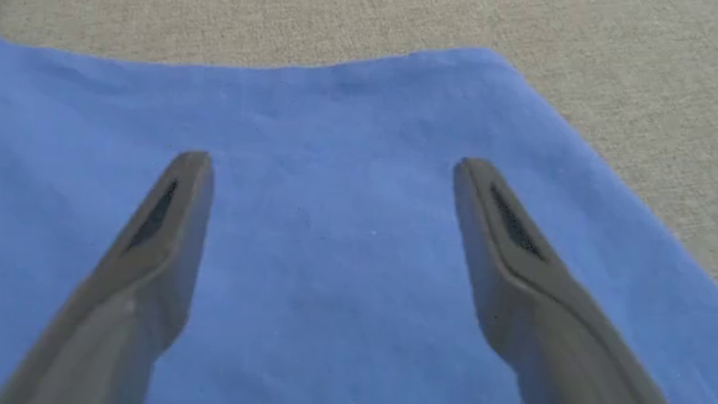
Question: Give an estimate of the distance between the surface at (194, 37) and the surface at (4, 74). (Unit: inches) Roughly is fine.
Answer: 3 inches

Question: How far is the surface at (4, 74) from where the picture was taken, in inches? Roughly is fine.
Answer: 7 inches

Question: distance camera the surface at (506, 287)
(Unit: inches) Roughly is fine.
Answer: 3 inches

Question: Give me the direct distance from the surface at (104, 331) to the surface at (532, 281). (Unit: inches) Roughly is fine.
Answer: 2 inches

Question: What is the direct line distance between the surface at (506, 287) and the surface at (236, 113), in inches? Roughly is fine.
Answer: 5 inches

